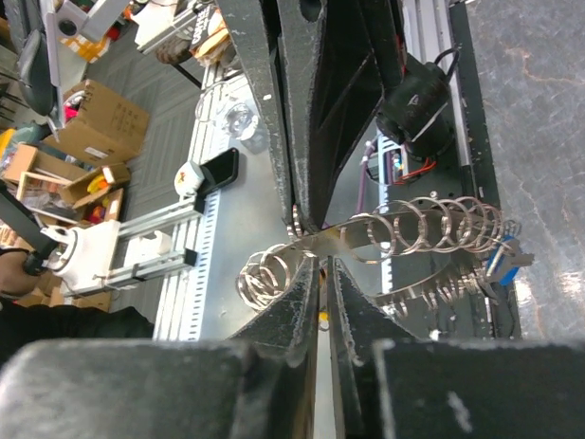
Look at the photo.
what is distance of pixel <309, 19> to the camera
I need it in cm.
13.8 cm
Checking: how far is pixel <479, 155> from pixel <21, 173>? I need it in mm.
3064 mm
